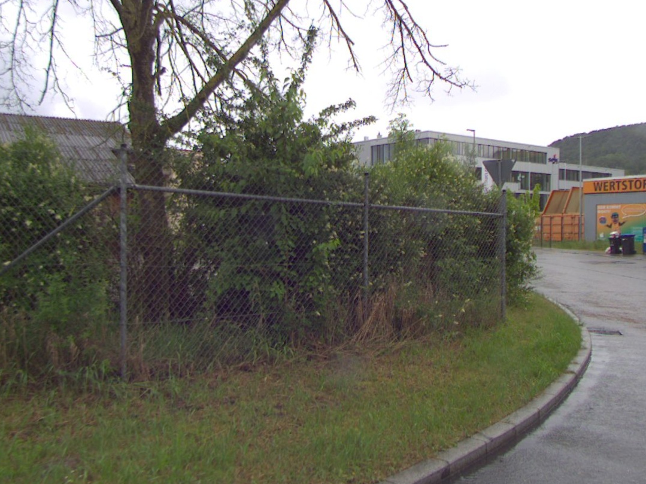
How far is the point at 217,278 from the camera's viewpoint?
578 centimetres

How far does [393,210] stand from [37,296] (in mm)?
4512

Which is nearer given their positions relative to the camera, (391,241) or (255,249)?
(255,249)

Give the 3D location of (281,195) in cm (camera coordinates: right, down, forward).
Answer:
(-44, -48, 630)

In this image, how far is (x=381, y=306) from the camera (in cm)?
711

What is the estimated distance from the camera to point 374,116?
703cm

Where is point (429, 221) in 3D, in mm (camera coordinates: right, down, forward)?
(1667, -310, 9401)

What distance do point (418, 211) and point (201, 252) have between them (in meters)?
3.82

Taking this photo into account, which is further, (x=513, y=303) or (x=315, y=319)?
(x=513, y=303)

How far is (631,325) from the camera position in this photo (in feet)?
33.4

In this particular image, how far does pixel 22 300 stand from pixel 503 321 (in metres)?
6.44

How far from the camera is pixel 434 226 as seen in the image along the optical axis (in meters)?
9.16

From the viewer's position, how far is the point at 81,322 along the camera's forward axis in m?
5.23

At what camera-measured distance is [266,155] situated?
22.2ft

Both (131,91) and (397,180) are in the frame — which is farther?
(397,180)

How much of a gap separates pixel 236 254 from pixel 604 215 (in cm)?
4178

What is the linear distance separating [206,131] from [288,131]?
99 centimetres

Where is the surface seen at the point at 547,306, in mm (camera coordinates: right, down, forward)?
(4329, 1190, 11691)

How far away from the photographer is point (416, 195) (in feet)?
29.8

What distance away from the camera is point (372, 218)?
24.7 feet

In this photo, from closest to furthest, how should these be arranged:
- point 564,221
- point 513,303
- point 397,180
point 397,180 < point 513,303 < point 564,221

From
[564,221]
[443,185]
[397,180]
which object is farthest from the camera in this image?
[564,221]

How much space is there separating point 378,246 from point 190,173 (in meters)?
2.63
